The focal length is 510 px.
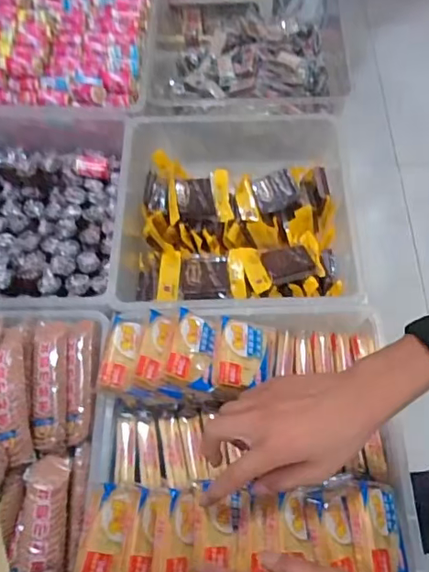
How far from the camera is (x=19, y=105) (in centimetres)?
70.0

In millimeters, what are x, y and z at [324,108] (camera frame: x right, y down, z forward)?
(152, -235, 688)

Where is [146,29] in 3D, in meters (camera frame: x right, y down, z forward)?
(-0.093, -0.367, 0.773)

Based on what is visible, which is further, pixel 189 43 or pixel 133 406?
pixel 189 43

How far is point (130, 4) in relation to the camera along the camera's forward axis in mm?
768

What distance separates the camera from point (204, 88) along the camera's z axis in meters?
0.761

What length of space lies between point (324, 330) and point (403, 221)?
95.0 cm

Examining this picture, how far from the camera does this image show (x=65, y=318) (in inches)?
22.43

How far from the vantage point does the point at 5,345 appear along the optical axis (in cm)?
51.3

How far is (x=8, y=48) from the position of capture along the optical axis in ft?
2.346

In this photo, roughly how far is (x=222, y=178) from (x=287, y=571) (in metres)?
0.493

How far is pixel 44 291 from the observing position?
2.091ft

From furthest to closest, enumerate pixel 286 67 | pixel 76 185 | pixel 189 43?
pixel 189 43
pixel 286 67
pixel 76 185

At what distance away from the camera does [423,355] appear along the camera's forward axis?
375 millimetres

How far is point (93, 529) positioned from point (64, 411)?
0.118 metres

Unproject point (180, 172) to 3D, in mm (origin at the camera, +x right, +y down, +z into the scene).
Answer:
(-42, -151, 715)

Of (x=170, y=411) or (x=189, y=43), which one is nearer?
(x=170, y=411)

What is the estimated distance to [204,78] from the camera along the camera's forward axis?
760 mm

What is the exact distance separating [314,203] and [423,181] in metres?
1.002

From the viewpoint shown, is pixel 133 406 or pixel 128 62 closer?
pixel 133 406

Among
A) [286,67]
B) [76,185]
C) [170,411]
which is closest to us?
[170,411]

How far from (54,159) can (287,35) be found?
1.314 ft

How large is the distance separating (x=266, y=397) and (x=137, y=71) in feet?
1.643
